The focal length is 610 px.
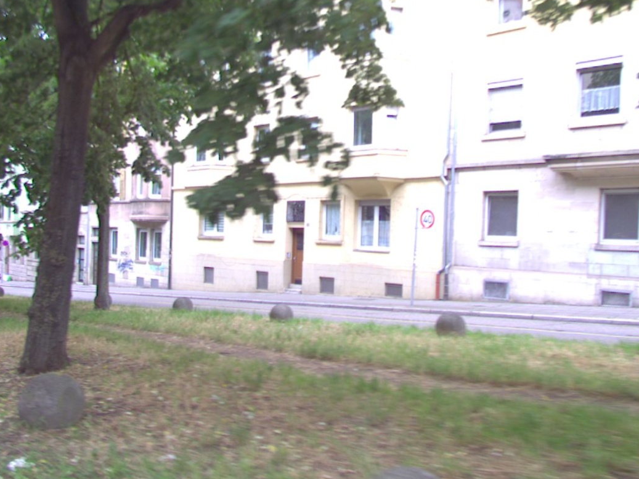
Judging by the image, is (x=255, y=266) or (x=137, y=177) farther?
(x=255, y=266)

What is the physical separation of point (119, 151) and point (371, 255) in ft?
47.9

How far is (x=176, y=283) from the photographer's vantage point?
1220 inches

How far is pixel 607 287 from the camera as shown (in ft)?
55.4

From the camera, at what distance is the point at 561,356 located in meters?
7.93

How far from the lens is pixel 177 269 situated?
3097 centimetres

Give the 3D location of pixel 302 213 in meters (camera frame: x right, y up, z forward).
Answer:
(-0.74, 1.05, 26.38)

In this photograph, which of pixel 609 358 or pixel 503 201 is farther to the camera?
pixel 503 201

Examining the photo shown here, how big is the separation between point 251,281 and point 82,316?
38.5ft

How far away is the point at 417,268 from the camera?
21.1m

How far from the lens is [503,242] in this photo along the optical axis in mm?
19271

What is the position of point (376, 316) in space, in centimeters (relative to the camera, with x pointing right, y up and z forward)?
(168, -222, 1807)

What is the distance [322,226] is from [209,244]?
7.28m

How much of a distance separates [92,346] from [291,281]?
16.7 metres

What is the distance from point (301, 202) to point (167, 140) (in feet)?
50.0

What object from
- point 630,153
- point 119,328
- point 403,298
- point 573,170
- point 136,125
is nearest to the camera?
point 136,125

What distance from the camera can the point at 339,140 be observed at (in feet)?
13.7

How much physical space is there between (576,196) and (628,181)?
144 cm

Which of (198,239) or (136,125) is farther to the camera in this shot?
(198,239)

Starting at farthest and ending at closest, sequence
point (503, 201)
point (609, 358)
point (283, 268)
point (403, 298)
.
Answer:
point (283, 268) → point (403, 298) → point (503, 201) → point (609, 358)

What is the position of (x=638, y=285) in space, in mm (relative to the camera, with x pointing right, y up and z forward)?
(8548, -1216, 16338)

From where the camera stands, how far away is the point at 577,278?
1746 centimetres

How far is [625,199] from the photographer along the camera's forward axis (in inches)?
664
